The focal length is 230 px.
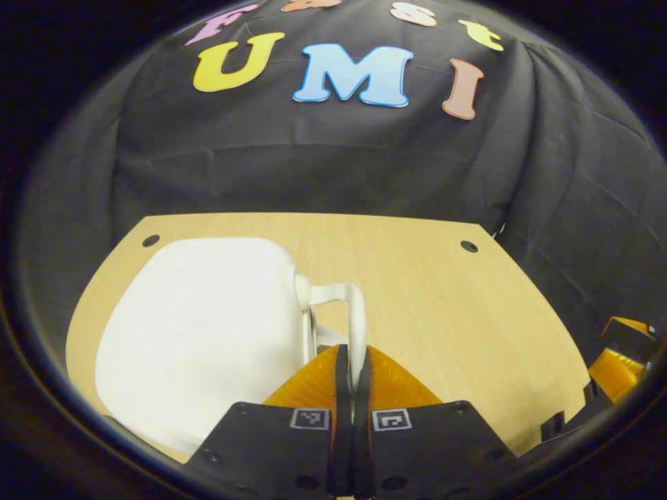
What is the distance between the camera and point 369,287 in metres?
0.452

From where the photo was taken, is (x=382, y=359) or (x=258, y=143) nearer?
(x=382, y=359)

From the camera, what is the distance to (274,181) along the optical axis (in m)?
0.821

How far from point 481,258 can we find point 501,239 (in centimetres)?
53.0

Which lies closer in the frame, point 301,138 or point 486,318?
point 486,318

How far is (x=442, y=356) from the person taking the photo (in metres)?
0.303

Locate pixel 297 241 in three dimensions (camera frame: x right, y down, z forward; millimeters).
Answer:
(-96, -26, 578)

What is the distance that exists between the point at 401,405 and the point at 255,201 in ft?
3.073

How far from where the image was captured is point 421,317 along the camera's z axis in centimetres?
38.5

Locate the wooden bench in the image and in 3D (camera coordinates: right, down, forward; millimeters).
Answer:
(451, 305), at (246, 134, 405)

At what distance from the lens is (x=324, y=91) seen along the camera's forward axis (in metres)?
0.581

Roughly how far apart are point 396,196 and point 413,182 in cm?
10.0

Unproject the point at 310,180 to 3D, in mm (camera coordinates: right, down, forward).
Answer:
(-94, -303, 821)

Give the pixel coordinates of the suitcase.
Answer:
(201, 333)

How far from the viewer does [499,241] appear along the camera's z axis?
889mm

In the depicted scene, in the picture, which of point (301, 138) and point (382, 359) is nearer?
point (382, 359)

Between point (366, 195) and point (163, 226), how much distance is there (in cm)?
78.5

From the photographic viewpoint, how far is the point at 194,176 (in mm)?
792

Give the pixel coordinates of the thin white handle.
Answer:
[354, 323]

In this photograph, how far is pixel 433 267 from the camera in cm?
51.0
